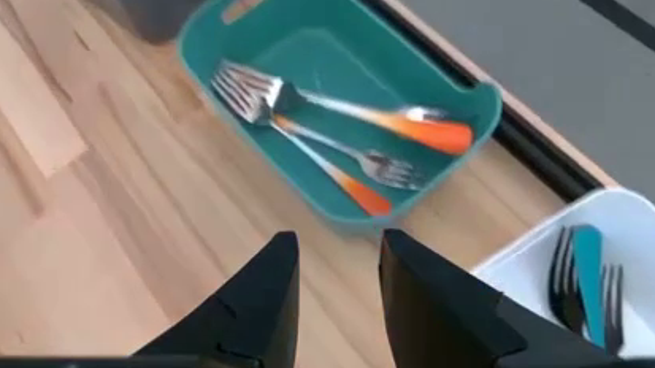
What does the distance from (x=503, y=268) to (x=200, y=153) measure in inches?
9.46

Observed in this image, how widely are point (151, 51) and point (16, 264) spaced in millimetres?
208

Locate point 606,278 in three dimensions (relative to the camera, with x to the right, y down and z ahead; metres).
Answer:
(0.184, 0.062, 0.354)

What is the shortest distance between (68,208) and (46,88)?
4.76 inches

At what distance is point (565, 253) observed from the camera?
349 millimetres

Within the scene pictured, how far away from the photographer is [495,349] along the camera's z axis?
64 millimetres

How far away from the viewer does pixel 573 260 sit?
34.9cm

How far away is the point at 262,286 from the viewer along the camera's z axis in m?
0.079

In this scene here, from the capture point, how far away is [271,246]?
9.9 centimetres

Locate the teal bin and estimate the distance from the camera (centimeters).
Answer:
(348, 48), 43.4 centimeters

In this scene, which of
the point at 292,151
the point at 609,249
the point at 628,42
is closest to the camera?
the point at 609,249

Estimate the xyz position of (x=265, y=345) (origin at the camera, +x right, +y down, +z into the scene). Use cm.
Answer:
(-0.8, 1.9, 6.3)

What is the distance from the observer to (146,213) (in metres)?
0.390

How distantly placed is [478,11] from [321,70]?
4.022ft

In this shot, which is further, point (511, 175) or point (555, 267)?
point (511, 175)

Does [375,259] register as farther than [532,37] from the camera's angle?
No

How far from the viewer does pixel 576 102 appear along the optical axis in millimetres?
1391

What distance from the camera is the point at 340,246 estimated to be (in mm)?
379
